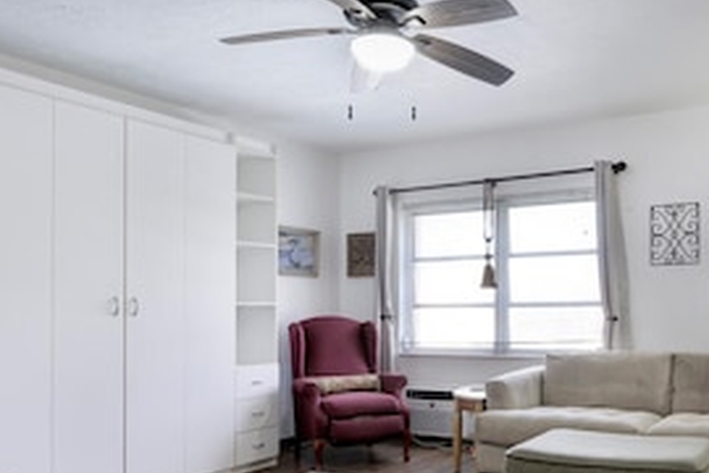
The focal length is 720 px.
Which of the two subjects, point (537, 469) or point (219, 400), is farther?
point (219, 400)

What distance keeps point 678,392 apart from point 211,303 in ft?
9.93

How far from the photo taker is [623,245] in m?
4.91

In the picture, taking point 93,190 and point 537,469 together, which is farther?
point 93,190

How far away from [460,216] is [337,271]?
4.14ft

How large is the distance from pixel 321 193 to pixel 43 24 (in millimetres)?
2729

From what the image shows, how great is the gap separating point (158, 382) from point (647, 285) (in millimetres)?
3212

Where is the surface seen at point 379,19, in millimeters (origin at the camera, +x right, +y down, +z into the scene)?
(137, -863, 3142)

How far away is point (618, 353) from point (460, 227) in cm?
179

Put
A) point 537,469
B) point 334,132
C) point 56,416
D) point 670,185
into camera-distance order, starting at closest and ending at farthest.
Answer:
1. point 537,469
2. point 56,416
3. point 670,185
4. point 334,132

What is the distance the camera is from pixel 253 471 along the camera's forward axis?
500 cm

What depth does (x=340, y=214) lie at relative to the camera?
21.7 feet

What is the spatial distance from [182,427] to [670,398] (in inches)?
119

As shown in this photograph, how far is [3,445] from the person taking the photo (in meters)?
3.84

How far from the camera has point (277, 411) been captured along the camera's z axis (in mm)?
5218

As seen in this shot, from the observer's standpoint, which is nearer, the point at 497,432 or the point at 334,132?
the point at 497,432

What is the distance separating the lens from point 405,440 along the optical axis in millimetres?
5166

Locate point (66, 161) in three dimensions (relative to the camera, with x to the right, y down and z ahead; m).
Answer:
(-1.40, -0.34, 4.25)

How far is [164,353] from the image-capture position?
455 centimetres

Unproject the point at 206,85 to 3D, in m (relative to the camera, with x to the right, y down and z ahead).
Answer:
(-0.83, -0.88, 4.91)

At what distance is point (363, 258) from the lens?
6373 millimetres

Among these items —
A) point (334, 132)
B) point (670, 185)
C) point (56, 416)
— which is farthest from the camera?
point (334, 132)

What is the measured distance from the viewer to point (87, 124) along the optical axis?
4339 millimetres
